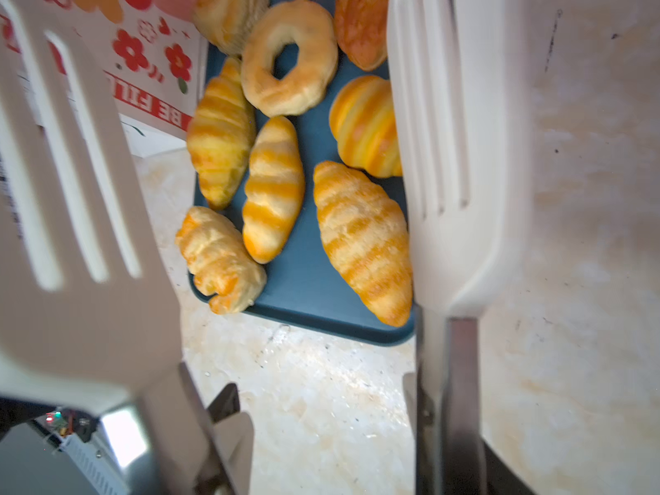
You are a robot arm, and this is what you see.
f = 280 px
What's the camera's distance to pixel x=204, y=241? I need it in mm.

Maybe 274 millimeters.

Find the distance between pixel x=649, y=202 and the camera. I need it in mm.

It's about 180 millimeters away.

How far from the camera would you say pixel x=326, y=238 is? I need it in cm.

It's roughly 22.6 centimeters from the lens.

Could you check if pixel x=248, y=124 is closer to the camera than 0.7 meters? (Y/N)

Y.

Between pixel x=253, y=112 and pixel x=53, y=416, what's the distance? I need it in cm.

It comes to 55.5 centimeters.

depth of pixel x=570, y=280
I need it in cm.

I'd estimate 19.5 centimeters.

